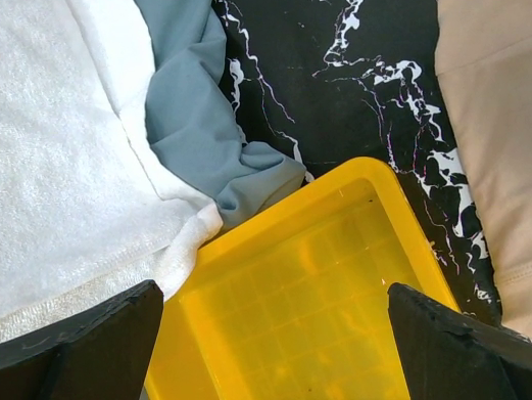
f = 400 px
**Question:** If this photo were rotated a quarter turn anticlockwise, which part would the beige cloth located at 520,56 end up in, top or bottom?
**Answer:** top

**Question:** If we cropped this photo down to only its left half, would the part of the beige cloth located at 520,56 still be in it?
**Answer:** no

